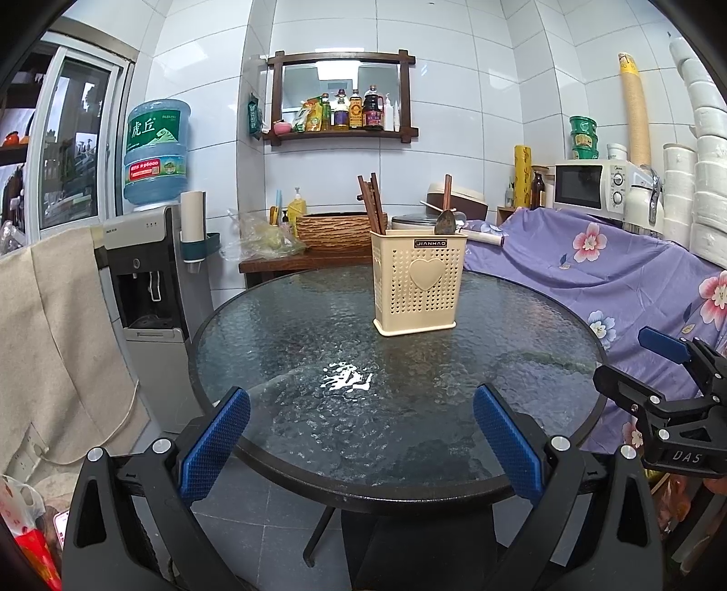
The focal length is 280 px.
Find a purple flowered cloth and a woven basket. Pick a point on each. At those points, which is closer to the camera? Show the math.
Purple flowered cloth: at (586, 282), depth ≈ 70.7 cm
Woven basket: at (321, 230), depth ≈ 100.2 cm
Compare the depths: 70.7 < 100.2
Closer: purple flowered cloth
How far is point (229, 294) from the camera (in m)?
1.072
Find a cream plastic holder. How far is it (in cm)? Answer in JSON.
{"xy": [417, 265], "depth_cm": 40.0}
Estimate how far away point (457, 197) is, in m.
1.154
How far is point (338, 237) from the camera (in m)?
1.010
